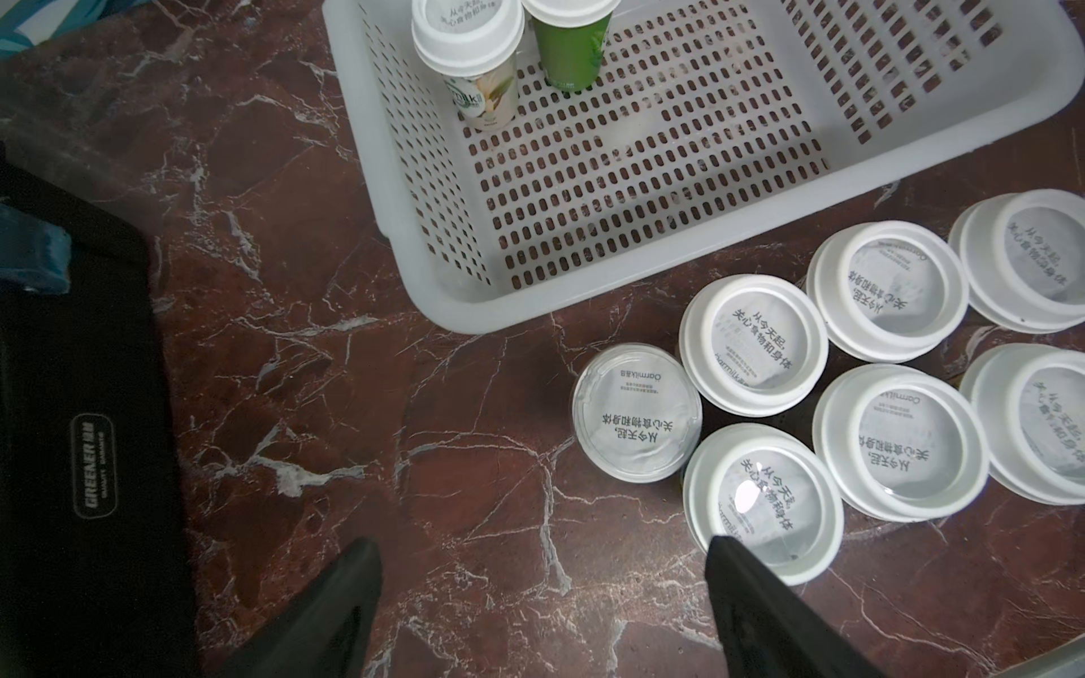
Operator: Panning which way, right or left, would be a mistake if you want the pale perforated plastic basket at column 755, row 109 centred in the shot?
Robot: left
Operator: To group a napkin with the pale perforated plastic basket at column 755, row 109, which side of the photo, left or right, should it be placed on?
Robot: right
